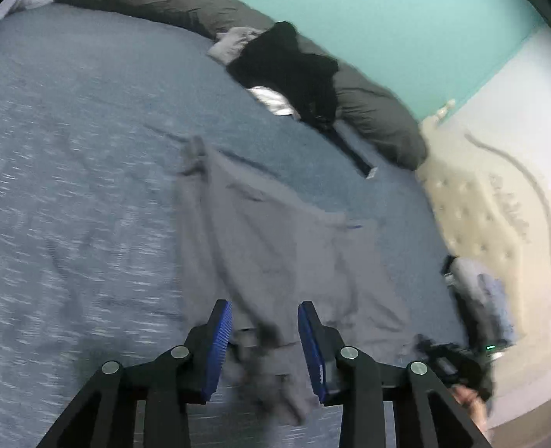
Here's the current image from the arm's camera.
Along the camera's viewing axis, the spot at pixel [142, 342] is 12.2 cm out.
Between the grey garment @ [263, 242] and the dark pillows @ [371, 106], the nearer to the camera turns out to be the grey garment.
Judging by eye, the blue patterned bedspread @ [69, 153] is 14.3 cm from the camera.
Along the camera's viewing axis, the spot at pixel [178, 158] is 22.6 cm out.
Between the spot at pixel [224, 307] and the spot at pixel [403, 281], the object deeper in the scene is the spot at pixel [403, 281].
Comparing the spot at pixel [58, 269] and the spot at pixel [400, 343], the smaller distance from the camera belongs to the spot at pixel [58, 269].
The spot at pixel [130, 64] sits 27.3 cm from the camera.
